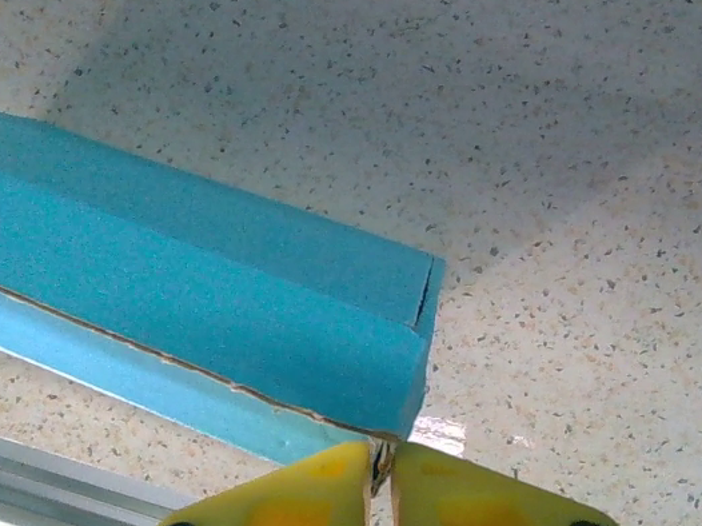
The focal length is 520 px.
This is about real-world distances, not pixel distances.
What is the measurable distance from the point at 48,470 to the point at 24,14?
0.22 metres

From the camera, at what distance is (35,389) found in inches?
10.51

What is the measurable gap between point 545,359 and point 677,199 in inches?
3.34

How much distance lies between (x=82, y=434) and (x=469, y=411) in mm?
193

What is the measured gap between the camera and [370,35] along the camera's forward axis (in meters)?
0.22

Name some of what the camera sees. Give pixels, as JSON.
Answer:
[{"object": "paper box", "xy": [211, 295]}]

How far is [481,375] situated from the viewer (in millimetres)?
228

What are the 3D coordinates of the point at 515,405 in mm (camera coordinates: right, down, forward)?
(73, 63, 227)

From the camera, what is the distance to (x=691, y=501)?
218 millimetres

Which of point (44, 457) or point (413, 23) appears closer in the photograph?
point (413, 23)

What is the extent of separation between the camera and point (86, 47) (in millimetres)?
242

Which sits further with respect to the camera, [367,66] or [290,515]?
[367,66]

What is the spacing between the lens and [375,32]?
0.720 ft

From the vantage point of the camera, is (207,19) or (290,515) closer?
(290,515)

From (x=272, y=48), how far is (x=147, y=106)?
0.06 m

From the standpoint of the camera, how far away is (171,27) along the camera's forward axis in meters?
0.23

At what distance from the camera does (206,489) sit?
0.26 meters

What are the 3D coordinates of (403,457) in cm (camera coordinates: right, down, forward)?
(0.8, 3.1, 8.1)
